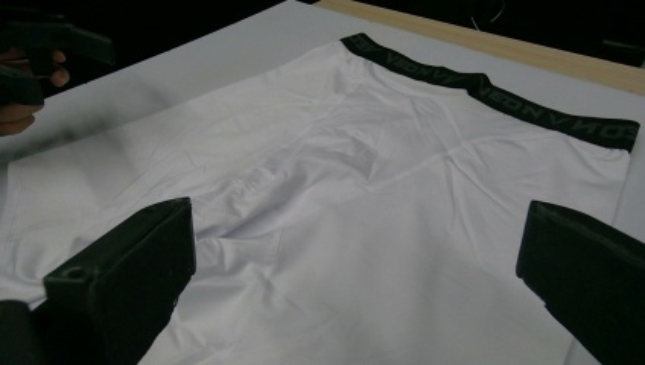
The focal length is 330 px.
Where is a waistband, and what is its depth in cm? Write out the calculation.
Location: (502, 92)
Opposite edges: (345, 46), (635, 140)
Size in the image = sqrt((635 - 345)^2 + (140 - 46)^2) = 305 px
Physical size ≈ 31.3 cm
Depth = focal length * physical size / size in the image = 330 * 31.3 / 305 = 33.9 cm
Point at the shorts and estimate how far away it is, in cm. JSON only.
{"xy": [365, 198], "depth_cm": 25.6}
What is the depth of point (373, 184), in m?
0.263
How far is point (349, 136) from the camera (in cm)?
30.8
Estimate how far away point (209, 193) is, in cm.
26.5
